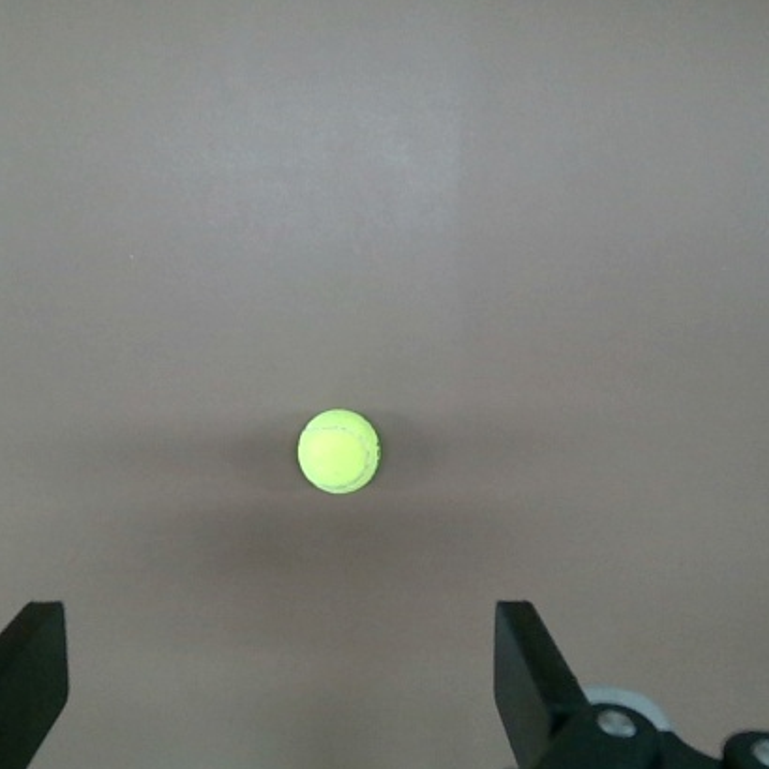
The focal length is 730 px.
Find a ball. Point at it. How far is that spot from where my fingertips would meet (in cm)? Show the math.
Where the fingertips would meet: at (282, 613), depth ≈ 16.4 cm
Ball: at (336, 443), depth ≈ 56.1 cm
Ahead = object depth - fingertip depth = 56.1 - 16.4 = 39.7 cm
Right of the fingertips ≈ 1.7 cm
Down from the fingertips ≈ 1.9 cm
Total distance = √(ahead² + right² + down²) = √(39.7² + 1.7² + 1.9²) = 39.8 cm
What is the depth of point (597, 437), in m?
0.603
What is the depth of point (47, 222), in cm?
59.3
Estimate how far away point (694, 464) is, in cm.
60.4
